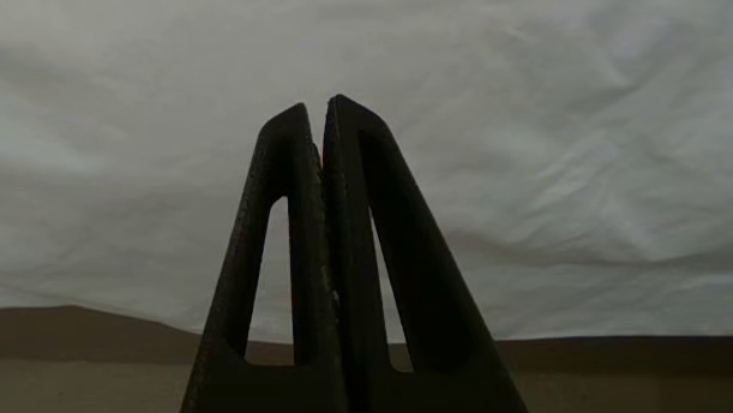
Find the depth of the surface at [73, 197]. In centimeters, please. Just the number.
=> 33.2
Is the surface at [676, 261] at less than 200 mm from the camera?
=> no
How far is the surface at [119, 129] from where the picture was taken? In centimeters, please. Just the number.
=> 32.0
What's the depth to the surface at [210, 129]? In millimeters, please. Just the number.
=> 321
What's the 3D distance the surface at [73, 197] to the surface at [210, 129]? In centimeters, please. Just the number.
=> 7.1
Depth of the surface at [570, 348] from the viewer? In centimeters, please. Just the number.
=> 86.6
